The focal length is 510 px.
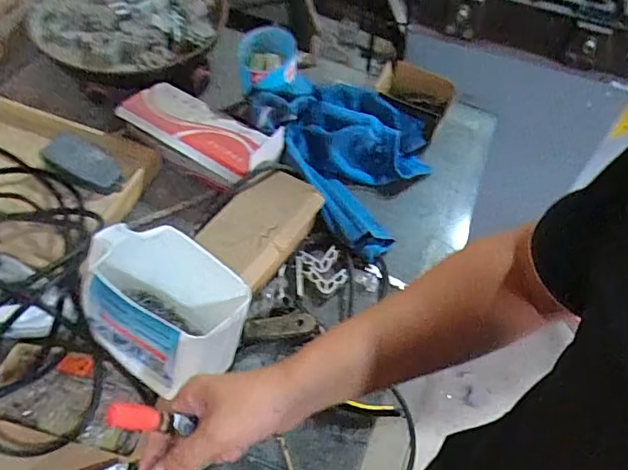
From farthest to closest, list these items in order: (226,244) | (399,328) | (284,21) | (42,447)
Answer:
(284,21)
(226,244)
(42,447)
(399,328)

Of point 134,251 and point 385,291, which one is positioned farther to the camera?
point 385,291

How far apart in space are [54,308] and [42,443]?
15.8cm

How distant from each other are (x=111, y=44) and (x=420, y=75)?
21.08 inches

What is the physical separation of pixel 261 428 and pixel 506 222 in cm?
85.9

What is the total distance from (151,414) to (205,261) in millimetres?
264

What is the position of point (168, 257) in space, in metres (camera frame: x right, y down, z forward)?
(-0.185, 0.028, 0.666)

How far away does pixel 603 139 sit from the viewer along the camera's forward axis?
40.66 inches

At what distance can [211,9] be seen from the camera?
3.125 ft

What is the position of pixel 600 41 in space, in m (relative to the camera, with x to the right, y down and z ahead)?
(0.530, -0.358, 0.902)

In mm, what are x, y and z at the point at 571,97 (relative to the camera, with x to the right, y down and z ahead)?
(493, -265, 942)

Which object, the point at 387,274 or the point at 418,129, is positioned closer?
the point at 387,274

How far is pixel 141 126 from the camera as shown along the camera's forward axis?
0.824m

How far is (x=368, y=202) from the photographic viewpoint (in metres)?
0.856

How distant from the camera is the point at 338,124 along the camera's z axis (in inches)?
34.12

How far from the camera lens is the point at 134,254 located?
2.205 ft

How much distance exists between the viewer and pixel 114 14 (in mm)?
952

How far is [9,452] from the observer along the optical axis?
24.04 inches

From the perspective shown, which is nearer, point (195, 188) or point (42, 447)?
point (42, 447)

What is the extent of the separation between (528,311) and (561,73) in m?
0.633

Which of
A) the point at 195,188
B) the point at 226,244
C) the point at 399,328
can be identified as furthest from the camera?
the point at 195,188

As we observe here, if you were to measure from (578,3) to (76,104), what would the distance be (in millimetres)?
934

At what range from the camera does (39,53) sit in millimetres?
907
